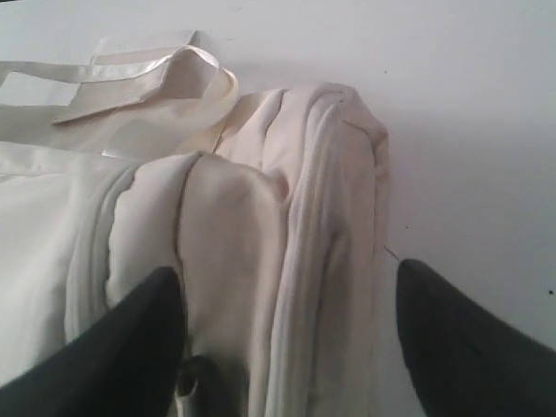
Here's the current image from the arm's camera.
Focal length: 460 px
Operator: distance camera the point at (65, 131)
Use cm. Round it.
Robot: Approximately 43 centimetres.
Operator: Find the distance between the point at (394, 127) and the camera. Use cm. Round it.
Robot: Depth: 36 centimetres.
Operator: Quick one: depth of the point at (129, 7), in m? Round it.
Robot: Close to 0.51 metres.
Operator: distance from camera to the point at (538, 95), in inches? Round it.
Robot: Looks like 13 inches.
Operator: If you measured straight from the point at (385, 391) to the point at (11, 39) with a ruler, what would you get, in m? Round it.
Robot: That's roughly 0.54 metres.
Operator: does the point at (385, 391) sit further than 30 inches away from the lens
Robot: No
